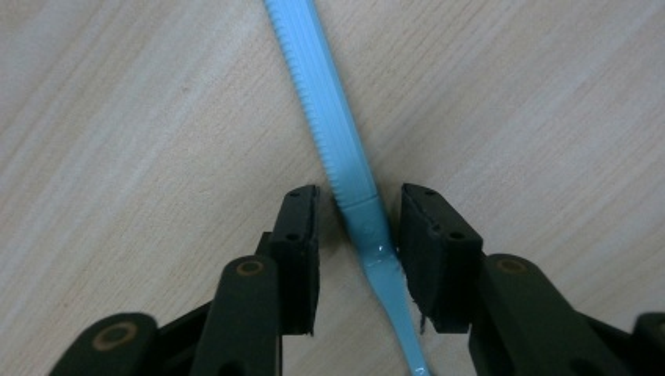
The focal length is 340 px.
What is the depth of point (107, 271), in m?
0.114
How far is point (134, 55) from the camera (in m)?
0.097
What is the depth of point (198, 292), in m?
0.116
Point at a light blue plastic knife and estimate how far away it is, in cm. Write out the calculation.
Position in the image: (297, 25)
Edges: (332, 192), (372, 178)
Apparent size = sqrt((372 - 332)**2 + (192 - 178)**2) = 42 px
Real size ~ 1.1 cm
Depth = focal length * real size / apparent size = 340 * 1.1 / 42 = 8.9 cm
